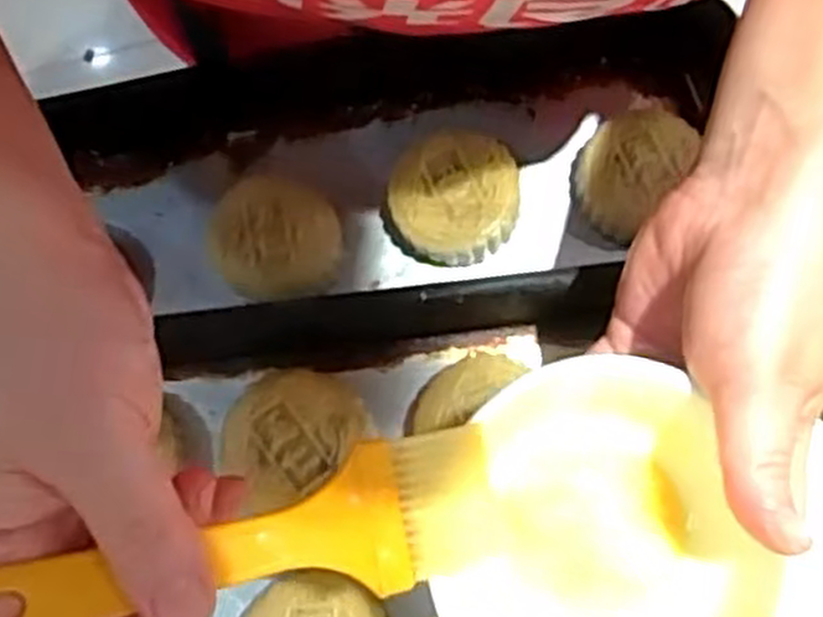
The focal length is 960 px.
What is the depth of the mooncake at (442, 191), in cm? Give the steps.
Opposite edges: (382, 201), (520, 201)
True size ≈ 6.7 cm
Size in the image = 520 − 382 = 138 px
Depth = focal length × true size ÷ size in the image = 960 × 6.7 ÷ 138 = 46.6 cm
